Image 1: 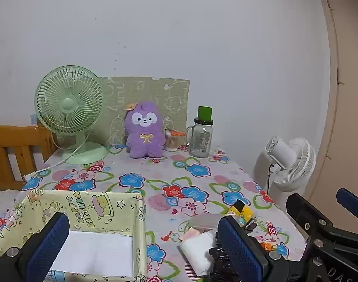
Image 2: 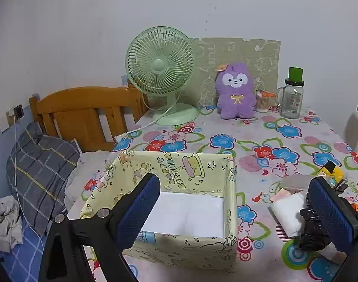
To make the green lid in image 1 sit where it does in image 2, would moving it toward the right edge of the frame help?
yes
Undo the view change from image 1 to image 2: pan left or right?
right
